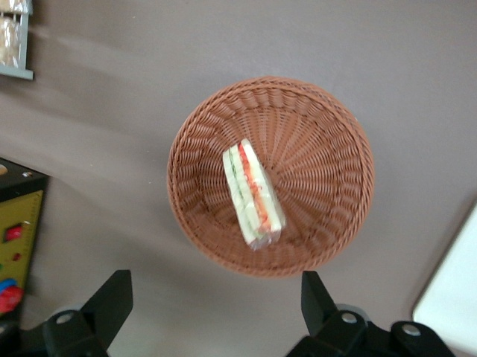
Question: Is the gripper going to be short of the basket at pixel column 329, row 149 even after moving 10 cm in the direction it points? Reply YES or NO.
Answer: YES.

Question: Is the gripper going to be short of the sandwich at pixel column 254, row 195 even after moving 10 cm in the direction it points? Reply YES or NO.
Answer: YES.

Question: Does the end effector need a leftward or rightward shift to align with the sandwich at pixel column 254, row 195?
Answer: Right.

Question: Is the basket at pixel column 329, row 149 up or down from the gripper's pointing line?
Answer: Up.

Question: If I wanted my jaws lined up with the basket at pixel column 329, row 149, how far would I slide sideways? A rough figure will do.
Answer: 6 in right.

